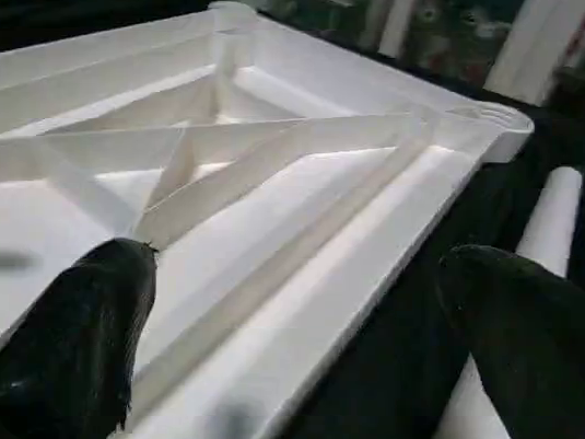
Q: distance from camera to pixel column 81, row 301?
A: 2.5 inches
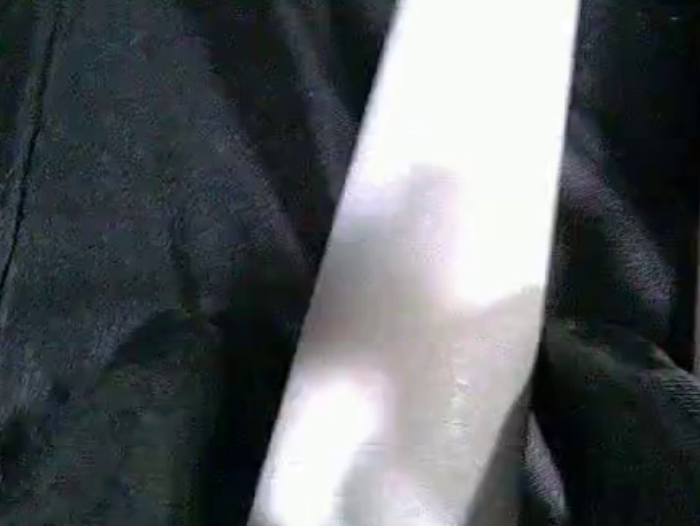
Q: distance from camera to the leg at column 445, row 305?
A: 4.0 inches
